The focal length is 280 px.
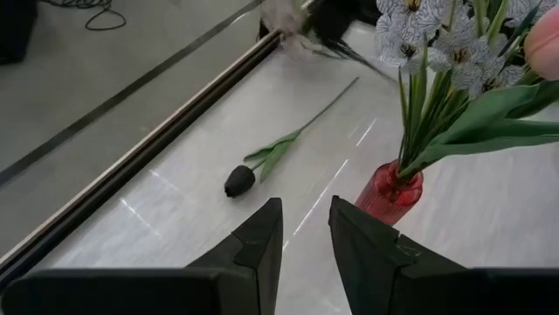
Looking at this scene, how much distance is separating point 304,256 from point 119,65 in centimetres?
196.6

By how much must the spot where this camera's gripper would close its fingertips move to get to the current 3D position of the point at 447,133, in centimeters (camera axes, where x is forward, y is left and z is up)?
(7.8, -10.0, 3.7)

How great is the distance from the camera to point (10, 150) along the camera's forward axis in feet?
4.806

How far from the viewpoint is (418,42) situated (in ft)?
0.545

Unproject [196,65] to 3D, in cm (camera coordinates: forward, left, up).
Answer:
(183.5, 55.9, 61.8)

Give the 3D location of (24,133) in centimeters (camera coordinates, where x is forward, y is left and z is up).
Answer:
(152.0, 140.1, 14.6)

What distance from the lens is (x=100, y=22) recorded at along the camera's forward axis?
205.7 centimetres

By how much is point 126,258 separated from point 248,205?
167mm

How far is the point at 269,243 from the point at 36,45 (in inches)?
101.79

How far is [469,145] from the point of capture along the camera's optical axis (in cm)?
18.0

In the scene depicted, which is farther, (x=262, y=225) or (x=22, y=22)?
(x=22, y=22)

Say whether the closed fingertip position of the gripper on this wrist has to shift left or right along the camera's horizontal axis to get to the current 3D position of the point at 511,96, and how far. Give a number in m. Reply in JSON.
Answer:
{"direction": "right", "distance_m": 0.105}

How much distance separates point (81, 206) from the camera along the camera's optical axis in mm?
368

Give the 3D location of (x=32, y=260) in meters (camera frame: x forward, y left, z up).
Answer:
(0.342, 0.304, -0.122)

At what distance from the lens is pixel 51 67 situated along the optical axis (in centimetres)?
178.8

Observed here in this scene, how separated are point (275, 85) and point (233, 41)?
164.0cm

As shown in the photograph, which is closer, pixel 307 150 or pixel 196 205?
pixel 196 205

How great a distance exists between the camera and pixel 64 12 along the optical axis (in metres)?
2.097

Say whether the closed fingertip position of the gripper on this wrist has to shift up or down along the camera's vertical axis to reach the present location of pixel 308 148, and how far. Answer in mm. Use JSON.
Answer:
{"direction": "up", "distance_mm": 38}

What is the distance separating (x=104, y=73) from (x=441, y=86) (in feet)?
6.813

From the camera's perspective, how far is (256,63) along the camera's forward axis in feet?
1.799

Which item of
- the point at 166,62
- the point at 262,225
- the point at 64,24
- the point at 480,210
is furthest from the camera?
the point at 64,24

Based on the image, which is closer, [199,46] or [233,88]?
[233,88]

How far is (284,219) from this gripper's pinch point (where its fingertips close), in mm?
284

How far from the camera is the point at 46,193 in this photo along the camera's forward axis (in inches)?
52.89

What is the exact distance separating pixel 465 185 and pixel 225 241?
0.457 metres

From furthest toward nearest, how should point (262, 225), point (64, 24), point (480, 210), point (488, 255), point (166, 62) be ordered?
1. point (64, 24)
2. point (166, 62)
3. point (480, 210)
4. point (488, 255)
5. point (262, 225)
